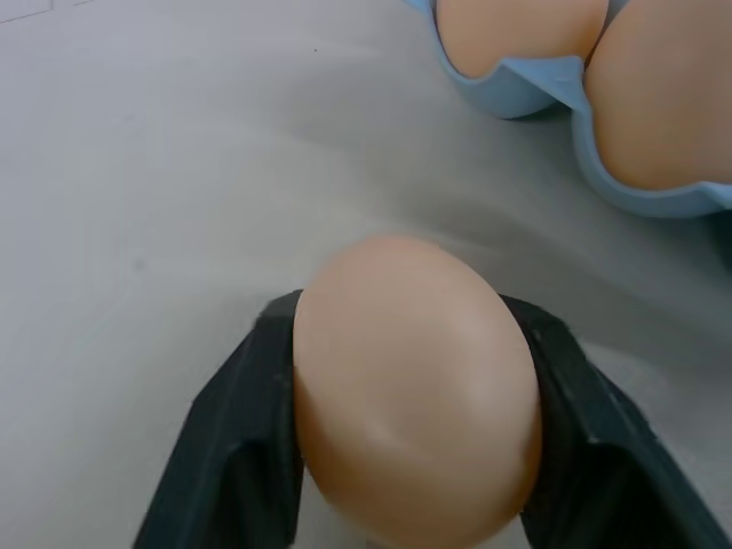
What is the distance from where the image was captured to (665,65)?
0.245 feet

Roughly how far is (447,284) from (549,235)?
53 mm

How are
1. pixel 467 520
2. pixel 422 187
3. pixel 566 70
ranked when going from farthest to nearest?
pixel 422 187 > pixel 566 70 > pixel 467 520

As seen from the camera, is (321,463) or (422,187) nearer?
(321,463)

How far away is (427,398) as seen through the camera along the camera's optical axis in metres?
0.061

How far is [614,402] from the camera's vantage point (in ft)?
0.196

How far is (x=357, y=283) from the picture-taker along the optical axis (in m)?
0.071

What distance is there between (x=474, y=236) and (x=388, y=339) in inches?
2.23

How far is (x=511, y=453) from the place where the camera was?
60mm

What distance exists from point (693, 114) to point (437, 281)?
0.165ft

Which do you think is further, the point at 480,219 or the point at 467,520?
the point at 480,219

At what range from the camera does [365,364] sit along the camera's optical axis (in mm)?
63

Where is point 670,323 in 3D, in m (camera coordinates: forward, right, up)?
(0.099, 0.068, -0.010)

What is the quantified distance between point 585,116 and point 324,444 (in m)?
0.079

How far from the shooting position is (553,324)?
0.238ft

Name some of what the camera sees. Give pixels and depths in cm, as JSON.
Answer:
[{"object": "egg", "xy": [414, 390], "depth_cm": 6.1}]

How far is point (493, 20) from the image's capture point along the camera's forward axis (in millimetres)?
94

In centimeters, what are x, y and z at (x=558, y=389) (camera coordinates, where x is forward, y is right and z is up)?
(6.1, 2.6, -1.5)
